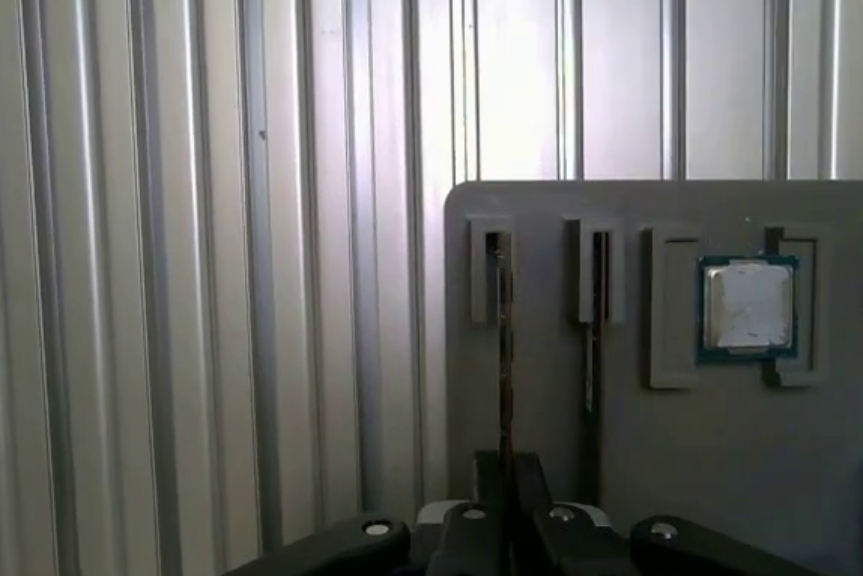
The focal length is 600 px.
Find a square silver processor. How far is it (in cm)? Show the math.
Pixel: (747, 318)
Opposite edges: (747, 260), (747, 351)
Span in pixels = 351 - 260 = 91 px
True span ~ 3.2 cm
Depth = focal length * true span / span in pixels = 600 * 3.2 / 91 = 21.1 cm
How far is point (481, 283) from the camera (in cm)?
20.9
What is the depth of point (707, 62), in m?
0.222
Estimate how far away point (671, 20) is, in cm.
22.1
